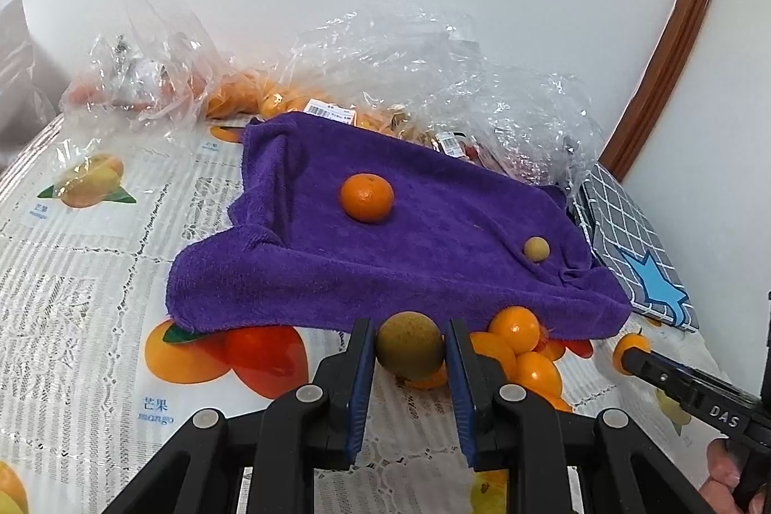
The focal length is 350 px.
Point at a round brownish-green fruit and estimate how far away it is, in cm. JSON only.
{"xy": [409, 345], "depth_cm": 10.8}
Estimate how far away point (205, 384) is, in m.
0.125
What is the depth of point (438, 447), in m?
0.150
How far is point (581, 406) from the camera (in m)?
0.206
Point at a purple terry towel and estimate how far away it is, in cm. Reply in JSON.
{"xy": [443, 244], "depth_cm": 29.0}
